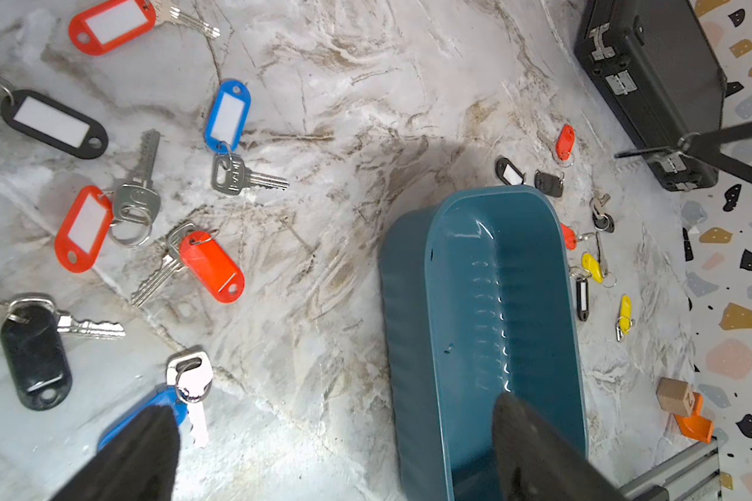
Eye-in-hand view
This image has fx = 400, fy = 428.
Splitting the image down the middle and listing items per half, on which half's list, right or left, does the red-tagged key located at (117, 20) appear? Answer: Left.
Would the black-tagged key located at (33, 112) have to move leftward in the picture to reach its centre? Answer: No.
